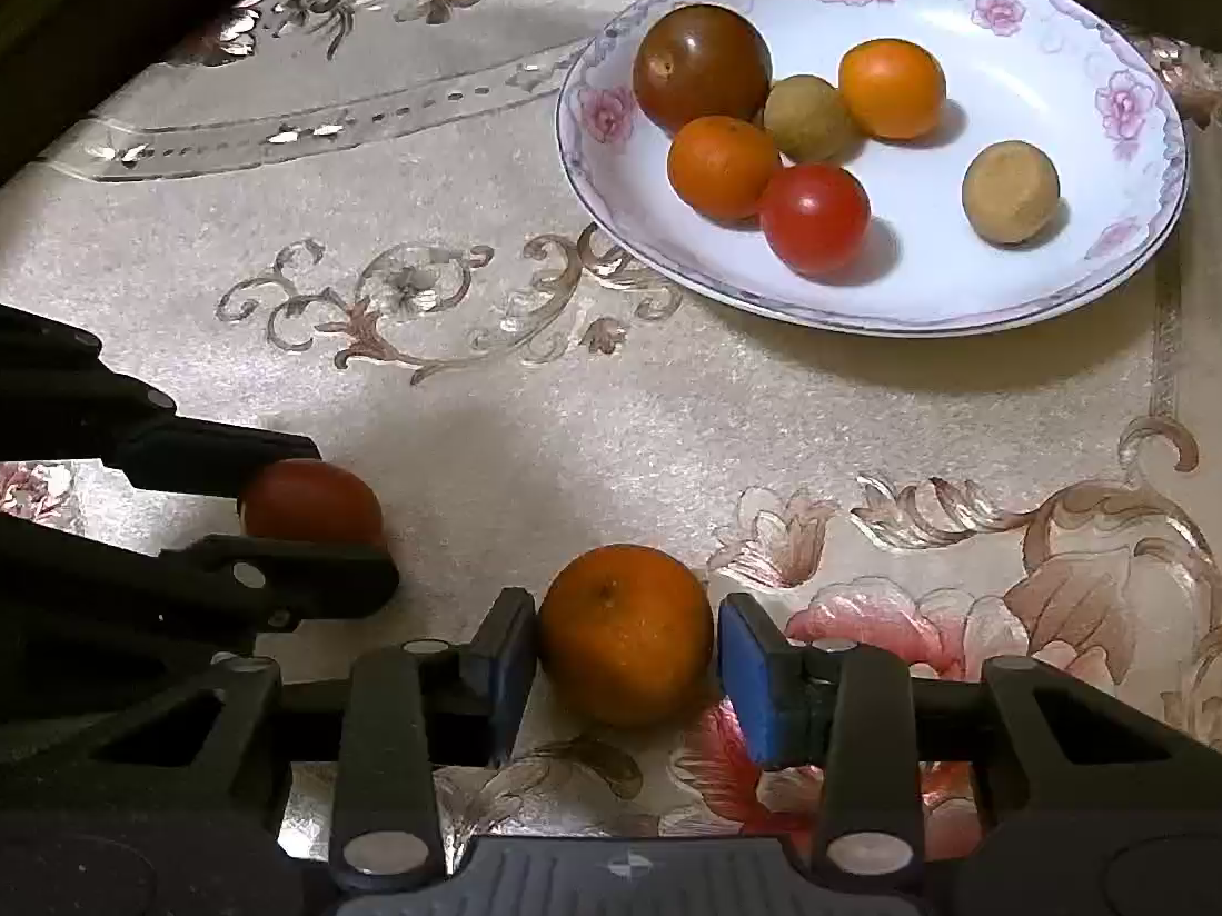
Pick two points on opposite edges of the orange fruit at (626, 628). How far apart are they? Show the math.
Real size: about 3.3 cm
Edges: (623, 543), (630, 730)
Apparent size = sqrt((630 - 623)^2 + (730 - 543)^2) = 187 px
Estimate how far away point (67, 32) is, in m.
0.307
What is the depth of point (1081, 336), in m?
0.195
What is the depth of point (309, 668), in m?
0.180
